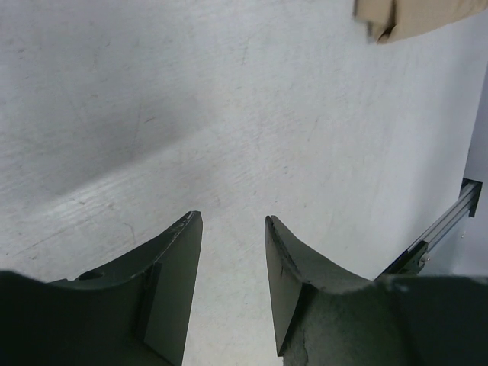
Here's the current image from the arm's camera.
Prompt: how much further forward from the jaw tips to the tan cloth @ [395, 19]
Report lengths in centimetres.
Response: 21.4

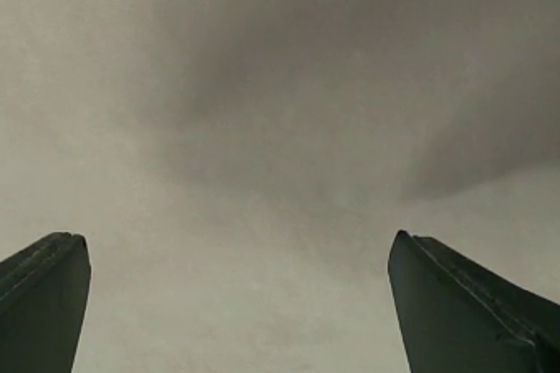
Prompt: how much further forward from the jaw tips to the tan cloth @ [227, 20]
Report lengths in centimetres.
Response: 3.7

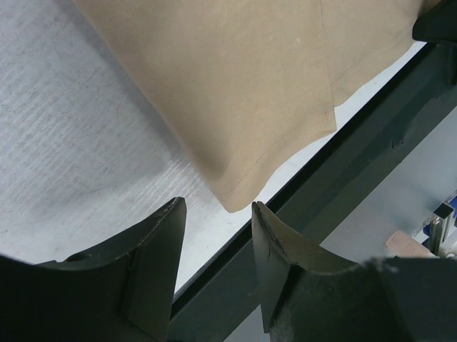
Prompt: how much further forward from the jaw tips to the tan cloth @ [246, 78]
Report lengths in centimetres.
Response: 6.0

